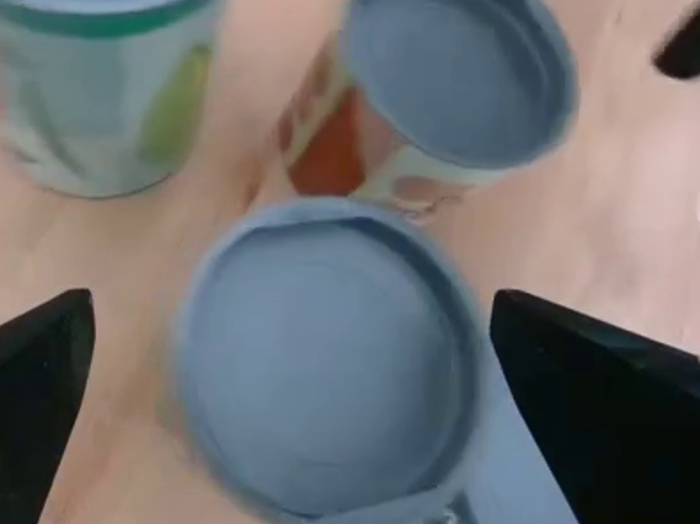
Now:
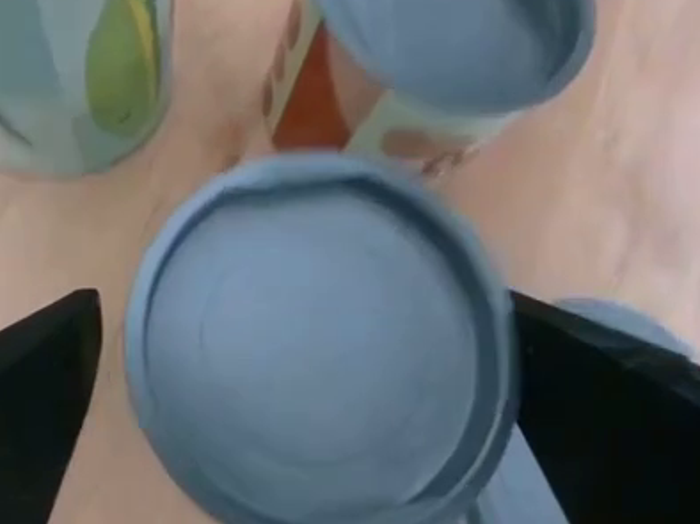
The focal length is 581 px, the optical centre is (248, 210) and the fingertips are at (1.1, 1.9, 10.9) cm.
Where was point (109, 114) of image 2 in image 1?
[155, 153]
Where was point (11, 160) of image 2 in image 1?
[55, 183]
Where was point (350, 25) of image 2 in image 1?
[377, 85]
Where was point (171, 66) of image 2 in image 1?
[206, 106]
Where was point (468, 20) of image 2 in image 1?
[472, 79]
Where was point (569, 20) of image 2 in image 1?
[557, 87]
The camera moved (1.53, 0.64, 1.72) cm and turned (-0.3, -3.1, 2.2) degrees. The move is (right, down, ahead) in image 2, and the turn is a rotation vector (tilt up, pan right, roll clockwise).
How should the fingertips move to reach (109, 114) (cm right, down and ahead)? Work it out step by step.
In image 1: (155, 153)
Lens distortion: small
Corrected for the turn = (155, 153) rotated by (0.3, 3.1, -2.2) degrees = (185, 153)
Disparity in x = 185 - 109 = 76 px
Pixels from centre = 185 - 248 = -63 px
Depth = (focal length × move right - pixels from centre × move ahead) / disparity = (581 × 1.53 - (-63) × 1.72) / 76 = (888.93 - (-108.36)) / 76 = 997.29 / 76 = 13.1 cm
Right of the camera = (x - centre x) × depth / focal length = (109 - 248) × 13.1 / 581 = -3.1 cm
Down from the camera = (y - centre y) × depth / focal length = (114 - 210) × 13.1 / 581 = -2.2 cm
Offset = (right, down, depth) - fingertips = (-3.1, -2.2, 13.1) - (1.1, 1.9, 10.9) = (-4.2, -4.1, 2.2) cm
Between the fingers? no
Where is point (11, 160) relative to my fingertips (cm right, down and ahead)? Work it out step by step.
In image 1: (55, 183)
Lens distortion: small
Corrected for the turn = (55, 183) rotated by (0.3, 3.1, -2.2) degrees = (88, 187)
Disparity in x = 88 - 11 = 77 px
Pixels from centre = 88 - 248 = -160 px
Depth = (focal length × move right - pixels from centre × move ahead) / disparity = (581 × 1.53 - (-160) × 1.72) / 77 = (888.93 - (-275.2)) / 77 = 1164.13 / 77 = 15.1 cm
Right of the camera = (x - centre x) × depth / focal length = (11 - 248) × 15.1 / 581 = -6.2 cm
Down from the camera = (y - centre y) × depth / focal length = (160 - 210) × 15.1 / 581 = -1.3 cm
Offset = (right, down, depth) - fingertips = (-6.2, -1.3, 15.1) - (1.1, 1.9, 10.9) = (-7.3, -3.2, 4.2) cm
Between the fingers? no
